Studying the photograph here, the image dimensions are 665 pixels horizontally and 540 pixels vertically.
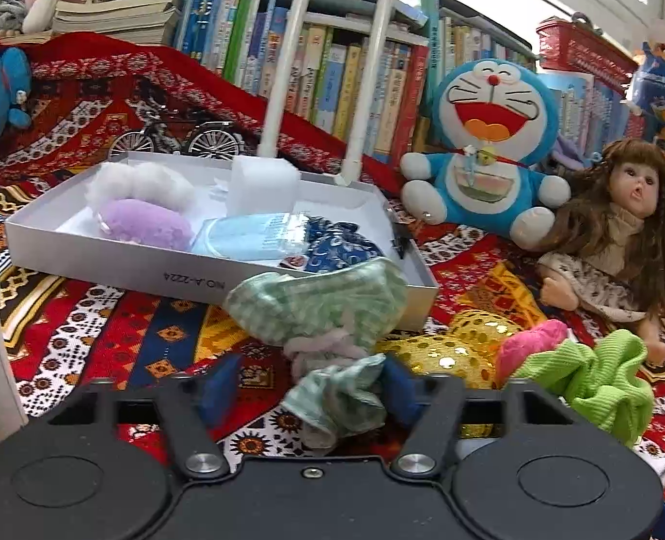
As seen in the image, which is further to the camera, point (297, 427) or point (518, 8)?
point (518, 8)

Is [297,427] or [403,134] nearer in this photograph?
[297,427]

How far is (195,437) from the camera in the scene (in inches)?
2.59

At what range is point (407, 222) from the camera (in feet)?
1.372

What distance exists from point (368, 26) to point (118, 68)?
1.102 feet

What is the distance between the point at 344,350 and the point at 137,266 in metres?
0.131

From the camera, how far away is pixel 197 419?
2.88 inches

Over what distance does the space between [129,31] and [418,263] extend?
445mm

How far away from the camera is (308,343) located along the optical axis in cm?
14.9

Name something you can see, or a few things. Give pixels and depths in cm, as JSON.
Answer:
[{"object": "green checked cloth", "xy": [319, 299], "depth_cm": 15.1}, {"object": "white box", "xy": [198, 268], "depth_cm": 19.5}, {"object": "green scrunchie", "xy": [600, 378], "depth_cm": 11.4}, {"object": "patterned cloth", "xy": [120, 324], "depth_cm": 17.6}, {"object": "light blue packet", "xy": [242, 239], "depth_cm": 23.2}, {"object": "dark blue patterned fabric", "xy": [339, 252], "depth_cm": 23.0}]

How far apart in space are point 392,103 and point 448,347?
0.418m

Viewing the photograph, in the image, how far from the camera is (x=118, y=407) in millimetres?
76

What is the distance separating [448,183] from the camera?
43.0cm

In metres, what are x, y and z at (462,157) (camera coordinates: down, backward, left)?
(-0.140, -0.417, -0.164)

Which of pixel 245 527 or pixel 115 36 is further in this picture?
pixel 115 36

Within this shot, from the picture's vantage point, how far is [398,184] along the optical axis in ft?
1.591

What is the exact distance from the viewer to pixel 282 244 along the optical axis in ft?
0.727

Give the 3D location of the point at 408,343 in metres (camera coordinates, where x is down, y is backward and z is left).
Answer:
(0.037, -0.177, -0.039)
